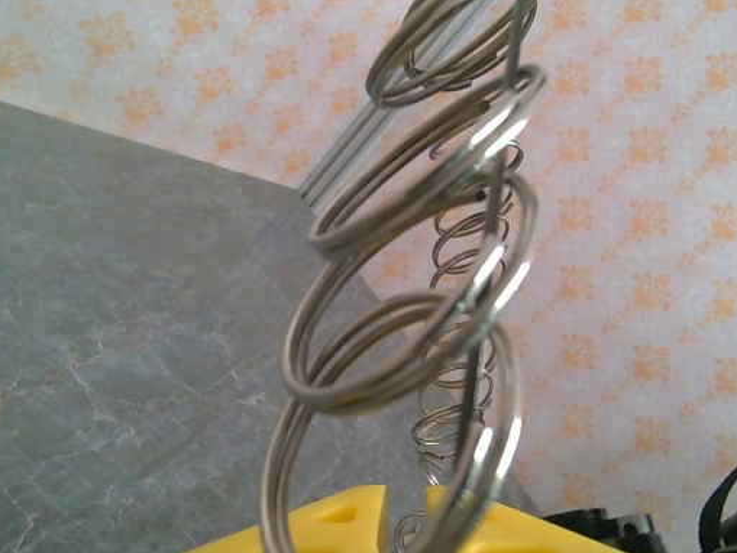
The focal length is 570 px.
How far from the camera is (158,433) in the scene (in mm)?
402

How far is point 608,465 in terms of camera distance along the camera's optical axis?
72.2 centimetres

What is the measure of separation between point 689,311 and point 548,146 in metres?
0.290

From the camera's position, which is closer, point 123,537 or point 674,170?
point 123,537

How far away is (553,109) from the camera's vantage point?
0.791 metres

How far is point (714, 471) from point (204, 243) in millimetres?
658

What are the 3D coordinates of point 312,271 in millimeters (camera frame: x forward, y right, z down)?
(762, -74, -6)

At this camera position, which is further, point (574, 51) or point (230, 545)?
point (574, 51)

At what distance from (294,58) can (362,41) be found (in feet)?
0.362

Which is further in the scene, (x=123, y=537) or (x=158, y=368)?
(x=158, y=368)

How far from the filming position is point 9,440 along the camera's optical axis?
0.329 meters

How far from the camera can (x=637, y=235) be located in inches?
28.55

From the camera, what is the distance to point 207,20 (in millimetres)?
653

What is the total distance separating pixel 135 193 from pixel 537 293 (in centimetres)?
52.4

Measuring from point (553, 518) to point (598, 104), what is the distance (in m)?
0.669

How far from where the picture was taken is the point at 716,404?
2.182 ft

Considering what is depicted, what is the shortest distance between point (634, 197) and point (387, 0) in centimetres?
42.3

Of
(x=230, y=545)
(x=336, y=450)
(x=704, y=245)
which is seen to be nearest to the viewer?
(x=230, y=545)

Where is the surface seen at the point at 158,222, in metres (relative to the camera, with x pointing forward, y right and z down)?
(0.599, -0.215, -0.055)

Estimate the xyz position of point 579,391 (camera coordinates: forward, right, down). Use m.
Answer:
(0.748, 0.285, 0.155)

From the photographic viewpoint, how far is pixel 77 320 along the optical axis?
43.0 cm

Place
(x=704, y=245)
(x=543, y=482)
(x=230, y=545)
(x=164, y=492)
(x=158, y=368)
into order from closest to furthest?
(x=230, y=545) → (x=164, y=492) → (x=158, y=368) → (x=704, y=245) → (x=543, y=482)

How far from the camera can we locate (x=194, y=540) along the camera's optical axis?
0.358 meters
